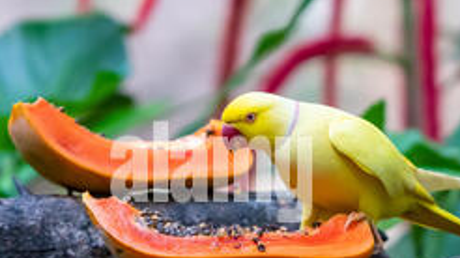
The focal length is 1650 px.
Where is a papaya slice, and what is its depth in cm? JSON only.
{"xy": [229, 245], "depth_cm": 119.1}
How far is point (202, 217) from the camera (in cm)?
138.2
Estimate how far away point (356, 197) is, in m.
1.23
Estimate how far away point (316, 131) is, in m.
1.20
